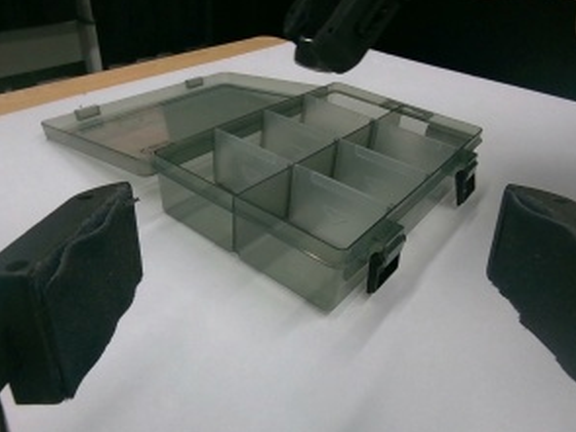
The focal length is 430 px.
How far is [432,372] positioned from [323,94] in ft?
0.814

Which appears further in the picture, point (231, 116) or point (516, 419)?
point (231, 116)

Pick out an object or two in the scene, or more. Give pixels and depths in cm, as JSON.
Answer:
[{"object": "dividers", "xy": [291, 165], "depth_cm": 24.3}]

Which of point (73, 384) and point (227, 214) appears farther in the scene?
point (227, 214)

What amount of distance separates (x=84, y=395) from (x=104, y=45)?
104.90 inches

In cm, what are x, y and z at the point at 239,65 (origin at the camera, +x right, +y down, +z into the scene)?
(-6.3, -19.4, 54.9)

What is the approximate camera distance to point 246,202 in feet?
0.679

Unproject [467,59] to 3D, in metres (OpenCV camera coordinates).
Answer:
(0.370, -0.322, 0.878)

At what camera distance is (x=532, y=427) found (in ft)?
0.555

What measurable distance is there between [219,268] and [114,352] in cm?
6.9

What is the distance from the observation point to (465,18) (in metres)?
0.863

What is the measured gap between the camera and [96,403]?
0.160 meters

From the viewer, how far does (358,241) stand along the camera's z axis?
188mm

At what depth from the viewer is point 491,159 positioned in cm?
38.0

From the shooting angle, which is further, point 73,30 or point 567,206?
point 73,30

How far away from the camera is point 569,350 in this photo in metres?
0.073

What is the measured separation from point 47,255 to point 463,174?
277mm

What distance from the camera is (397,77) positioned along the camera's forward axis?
1.871ft
